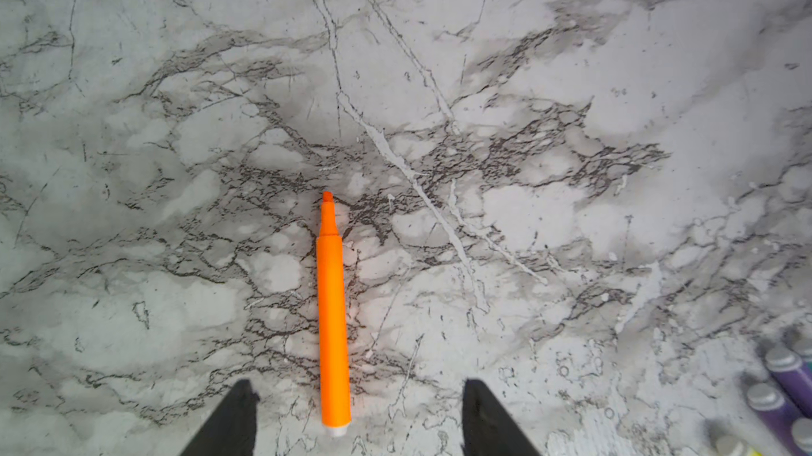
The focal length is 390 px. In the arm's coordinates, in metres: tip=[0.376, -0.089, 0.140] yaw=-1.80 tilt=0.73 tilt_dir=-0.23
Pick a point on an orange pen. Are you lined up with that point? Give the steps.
Orange pen: pixel (328, 245)
Spot straight below the gripper: (355, 335)
Offset right in the picture ≈ -0.015 m
Offset up in the picture ≈ 0.047 m
Picture right, in the arm's axes = (cos(yaw), sin(yaw)) = (cos(-1.80), sin(-1.80)) = (-0.227, -0.974)
Picture up, in the arm's axes = (-sin(yaw), cos(yaw)) = (0.974, -0.227)
Move = offset right × picture right + offset up × picture up = -0.015 × (-0.227, -0.974) + 0.047 × (0.974, -0.227) = (0.049, 0.004) m
Target = tip + move = (0.376, -0.089) + (0.049, 0.004) = (0.425, -0.085) m
Distance to move = √(0.049² + 0.004²) = 0.049 m
Lined up (within 0.02 m)? 0.049 ≥ 0.02, so no
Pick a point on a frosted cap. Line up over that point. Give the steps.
Frosted cap: pixel (811, 429)
Spot straight below the gripper: (355, 335)
Offset right in the picture ≈ 0.228 m
Offset up in the picture ≈ -0.040 m
Picture right, in the arm's axes = (cos(yaw), sin(yaw)) = (cos(-1.80), sin(-1.80)) = (-0.227, -0.974)
Picture up, in the arm's axes = (-sin(yaw), cos(yaw)) = (0.974, -0.227)
Move = offset right × picture right + offset up × picture up = 0.228 × (-0.227, -0.974) + (-0.040) × (0.974, -0.227) = (-0.091, -0.213) m
Target = tip + move = (0.376, -0.089) + (-0.091, -0.213) = (0.285, -0.302) m
Distance to move = √((-0.091)² + (-0.213)²) = 0.232 m
Lined up before moving (within 0.02 m)? 0.232 ≥ 0.02, so no
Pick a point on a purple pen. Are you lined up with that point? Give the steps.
Purple pen: pixel (800, 382)
Spot straight below the gripper: (355, 335)
Offset right in the picture ≈ 0.241 m
Offset up in the picture ≈ -0.023 m
Picture right, in the arm's axes = (cos(yaw), sin(yaw)) = (cos(-1.80), sin(-1.80)) = (-0.227, -0.974)
Picture up, in the arm's axes = (-sin(yaw), cos(yaw)) = (0.974, -0.227)
Move = offset right × picture right + offset up × picture up = 0.241 × (-0.227, -0.974) + (-0.023) × (0.974, -0.227) = (-0.077, -0.230) m
Target = tip + move = (0.376, -0.089) + (-0.077, -0.230) = (0.299, -0.319) m
Distance to move = √((-0.077)² + (-0.230)²) = 0.243 m
Lined up (within 0.02 m)? 0.243 ≥ 0.02, so no
